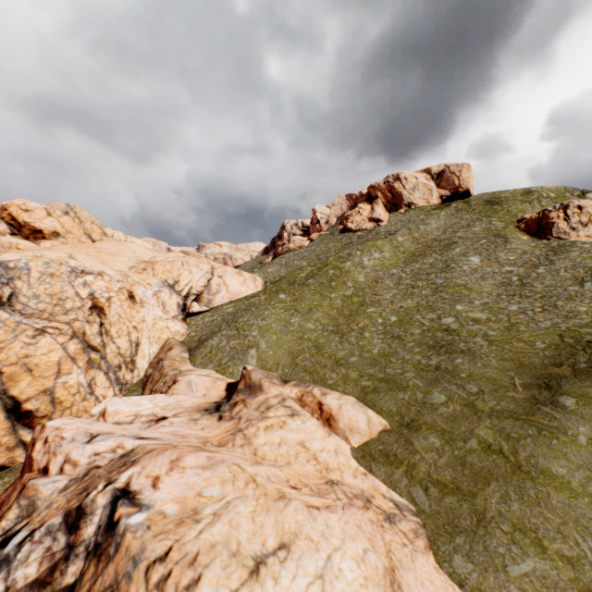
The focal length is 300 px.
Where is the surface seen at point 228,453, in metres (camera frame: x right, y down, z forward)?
(-2.84, 6.60, 12.38)

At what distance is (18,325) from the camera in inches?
840

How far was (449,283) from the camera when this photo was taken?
38.2 meters

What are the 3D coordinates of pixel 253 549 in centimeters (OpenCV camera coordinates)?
(-108, 650, 758)

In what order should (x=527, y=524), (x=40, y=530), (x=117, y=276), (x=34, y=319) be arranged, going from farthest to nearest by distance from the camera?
(x=117, y=276) > (x=34, y=319) > (x=527, y=524) > (x=40, y=530)

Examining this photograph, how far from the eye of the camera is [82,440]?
12594 millimetres

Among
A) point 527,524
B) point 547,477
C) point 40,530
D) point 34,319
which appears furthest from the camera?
point 34,319

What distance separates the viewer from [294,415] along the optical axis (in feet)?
61.1

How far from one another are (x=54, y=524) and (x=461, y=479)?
607 inches

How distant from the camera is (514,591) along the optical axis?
945 centimetres

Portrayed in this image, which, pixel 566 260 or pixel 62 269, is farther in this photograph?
pixel 566 260

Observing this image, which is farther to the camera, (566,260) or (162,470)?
(566,260)

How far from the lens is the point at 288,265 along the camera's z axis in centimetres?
7025

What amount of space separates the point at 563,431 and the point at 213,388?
72.2 ft

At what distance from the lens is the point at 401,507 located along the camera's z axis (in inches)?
497

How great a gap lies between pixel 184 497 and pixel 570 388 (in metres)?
21.0

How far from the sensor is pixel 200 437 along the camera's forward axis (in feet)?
50.4

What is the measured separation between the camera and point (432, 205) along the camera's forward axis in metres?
73.9

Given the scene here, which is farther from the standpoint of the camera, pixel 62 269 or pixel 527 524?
pixel 62 269

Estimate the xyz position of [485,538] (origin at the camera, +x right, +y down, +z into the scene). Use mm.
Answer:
(7000, 8985, 10953)

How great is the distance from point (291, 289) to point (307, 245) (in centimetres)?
3994

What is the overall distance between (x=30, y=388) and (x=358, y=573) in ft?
82.2

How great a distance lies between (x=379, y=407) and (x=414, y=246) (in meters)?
41.7
